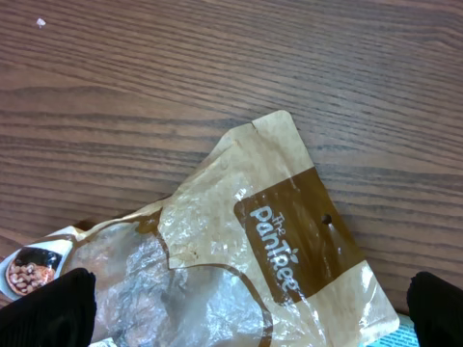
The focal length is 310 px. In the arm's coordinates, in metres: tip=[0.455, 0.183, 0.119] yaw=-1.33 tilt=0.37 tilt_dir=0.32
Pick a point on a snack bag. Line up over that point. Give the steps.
Snack bag: pixel (229, 268)
Going straight down, the gripper lands at: (264, 220)
Offset right in the picture ≈ -0.022 m
Offset up in the picture ≈ -0.032 m
Picture right, in the arm's axes = (cos(yaw), sin(yaw)) = (cos(-1.33), sin(-1.33)) = (0.238, -0.971)
Picture up, in the arm's axes = (-sin(yaw), cos(yaw)) = (0.971, 0.238)
Move = offset right × picture right + offset up × picture up = -0.022 × (0.238, -0.971) + (-0.032) × (0.971, 0.238) = (-0.036, 0.014) m
New position = tip + move = (0.455, 0.183) + (-0.036, 0.014) = (0.419, 0.197) m
Distance to move = √((-0.036)² + 0.014²) = 0.039 m
Already lined up (within 0.02 m)? 0.039 ≥ 0.02, so no
